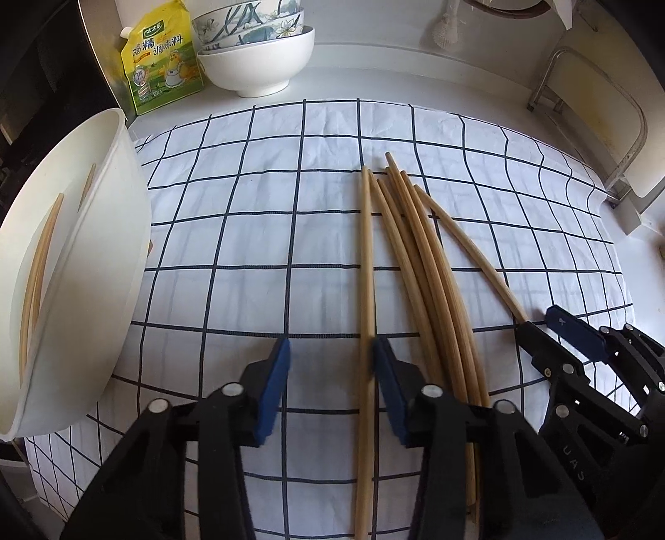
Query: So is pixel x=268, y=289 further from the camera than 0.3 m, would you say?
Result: no
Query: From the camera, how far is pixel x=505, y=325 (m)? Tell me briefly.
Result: Looking through the camera, pixel x=505, y=325 is about 0.130 m away.
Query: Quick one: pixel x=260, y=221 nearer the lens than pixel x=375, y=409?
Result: no
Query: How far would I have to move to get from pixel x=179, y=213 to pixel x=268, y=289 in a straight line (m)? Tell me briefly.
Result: The segment joining pixel x=179, y=213 and pixel x=268, y=289 has a length of 0.100 m.
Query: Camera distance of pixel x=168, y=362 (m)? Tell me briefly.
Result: Relative to the camera, pixel x=168, y=362 sits at a depth of 0.121 m.
